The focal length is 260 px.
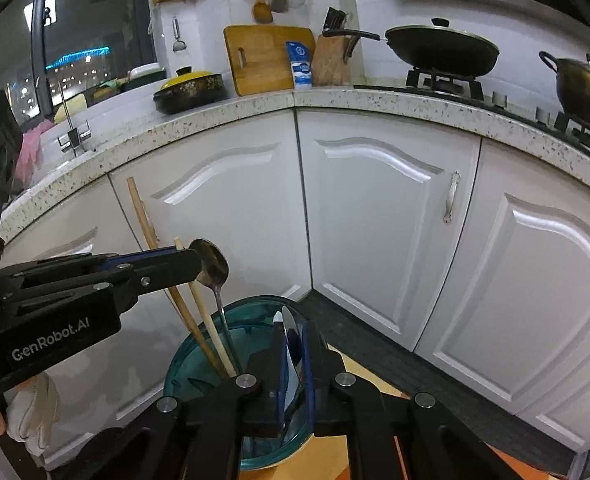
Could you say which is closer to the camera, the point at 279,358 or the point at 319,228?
the point at 279,358

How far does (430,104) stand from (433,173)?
138 millimetres

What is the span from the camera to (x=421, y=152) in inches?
16.89

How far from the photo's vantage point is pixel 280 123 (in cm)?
59.6

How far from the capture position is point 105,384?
1.505 feet

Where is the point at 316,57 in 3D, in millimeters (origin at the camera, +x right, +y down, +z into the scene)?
(83, -697, 793)

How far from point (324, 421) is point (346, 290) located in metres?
0.81

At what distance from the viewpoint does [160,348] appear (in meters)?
0.57

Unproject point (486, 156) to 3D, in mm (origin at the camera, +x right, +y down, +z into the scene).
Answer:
(327, -152, 332)

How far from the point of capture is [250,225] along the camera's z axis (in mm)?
662

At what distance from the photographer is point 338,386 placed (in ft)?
0.23

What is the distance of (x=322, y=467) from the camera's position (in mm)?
173

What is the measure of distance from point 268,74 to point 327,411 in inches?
38.13

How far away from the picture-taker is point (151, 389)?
58.4cm

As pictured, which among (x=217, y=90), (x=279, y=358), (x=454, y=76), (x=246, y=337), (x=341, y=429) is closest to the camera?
(x=341, y=429)

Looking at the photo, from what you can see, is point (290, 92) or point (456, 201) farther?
point (290, 92)

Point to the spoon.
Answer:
[290, 336]

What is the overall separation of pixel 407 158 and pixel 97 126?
3.249 feet
